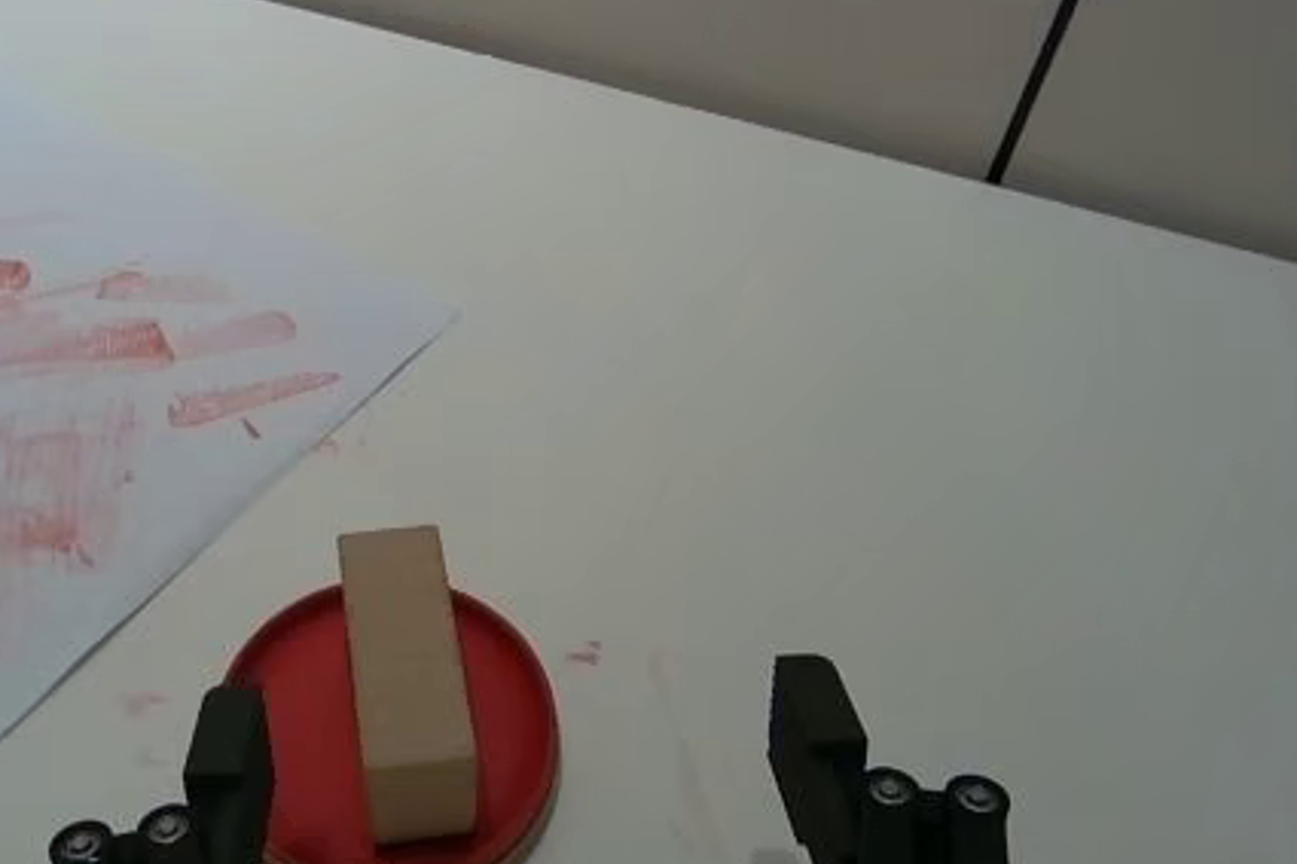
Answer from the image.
(1) Before I do anything, I need to know how wide the stamp at pixel (407, 682) is.
a: 0.8 centimetres b: 1.8 centimetres
Solution: b
(2) Next: overall length of the stamp at pixel (407, 682).
a: 5.5 centimetres b: 3.1 centimetres c: 9.5 centimetres
Solution: a
(3) Checking: how far is the stamp at pixel (407, 682) from my camera right now?
a: 12.4 centimetres b: 52.8 centimetres c: 20.1 centimetres d: 32.6 centimetres
Solution: c
